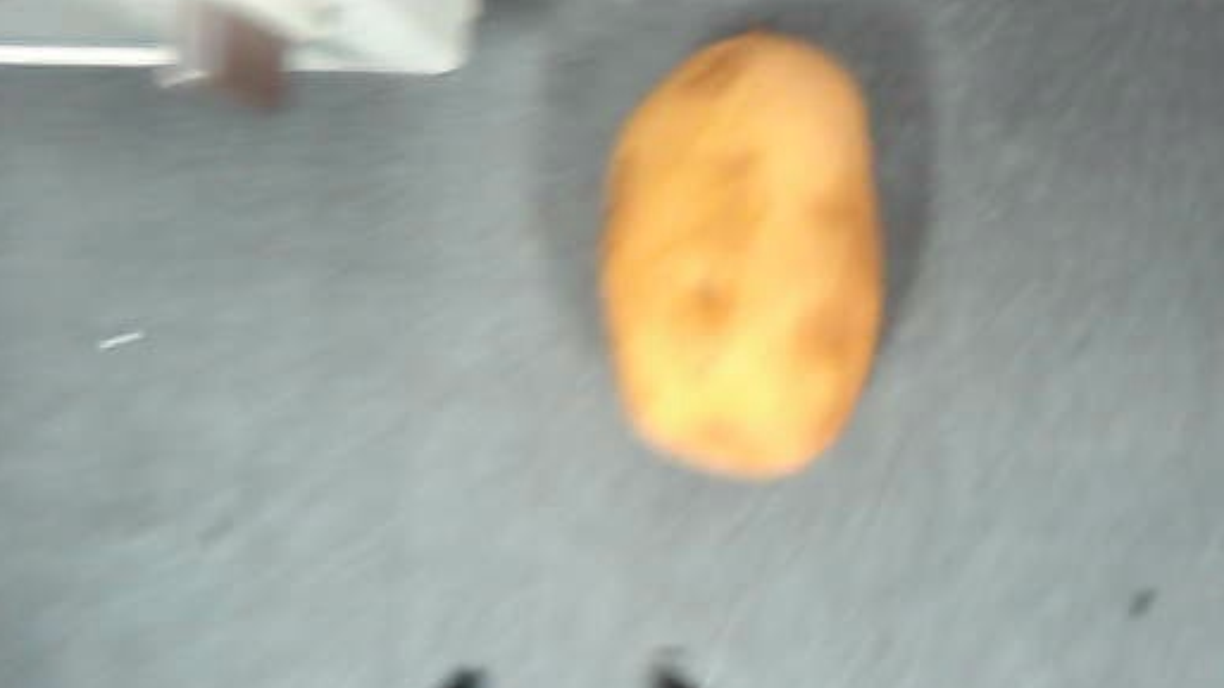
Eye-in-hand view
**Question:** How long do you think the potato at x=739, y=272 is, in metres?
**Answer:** 0.096 m.

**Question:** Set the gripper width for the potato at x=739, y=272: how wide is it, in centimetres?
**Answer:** I'd put it at 6.0 cm.

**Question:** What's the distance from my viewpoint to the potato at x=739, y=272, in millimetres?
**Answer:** 220 mm from the camera.

